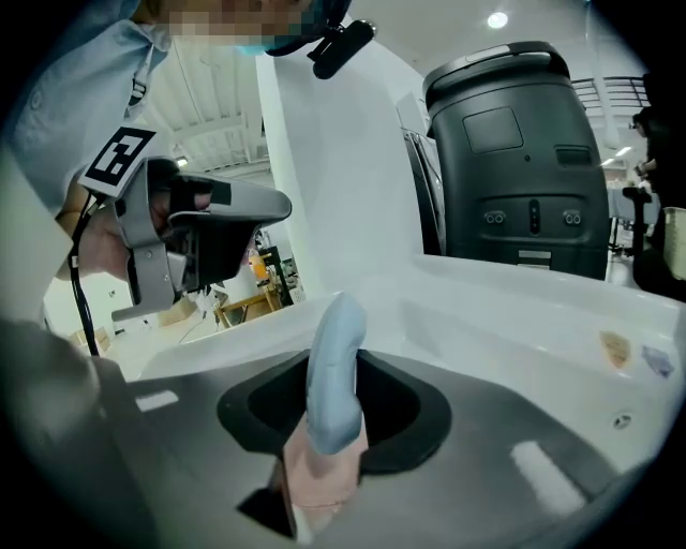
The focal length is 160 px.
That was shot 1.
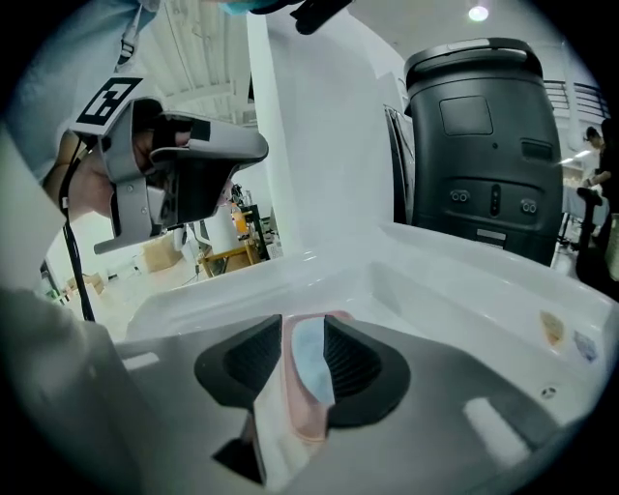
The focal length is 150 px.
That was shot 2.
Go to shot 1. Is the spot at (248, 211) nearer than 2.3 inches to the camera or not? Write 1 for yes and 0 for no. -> 0
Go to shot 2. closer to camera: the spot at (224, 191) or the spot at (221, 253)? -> spot at (224, 191)
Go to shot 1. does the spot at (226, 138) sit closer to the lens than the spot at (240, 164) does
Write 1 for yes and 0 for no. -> 1
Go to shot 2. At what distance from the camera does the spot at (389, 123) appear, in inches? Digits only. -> 22.4
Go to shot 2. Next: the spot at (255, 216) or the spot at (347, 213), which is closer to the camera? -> spot at (347, 213)
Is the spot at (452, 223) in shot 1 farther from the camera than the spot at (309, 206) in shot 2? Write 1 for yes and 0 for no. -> 1
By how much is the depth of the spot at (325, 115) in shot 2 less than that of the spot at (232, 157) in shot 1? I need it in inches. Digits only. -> 92.8
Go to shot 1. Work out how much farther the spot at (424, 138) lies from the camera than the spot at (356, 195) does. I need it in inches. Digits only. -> 17.2
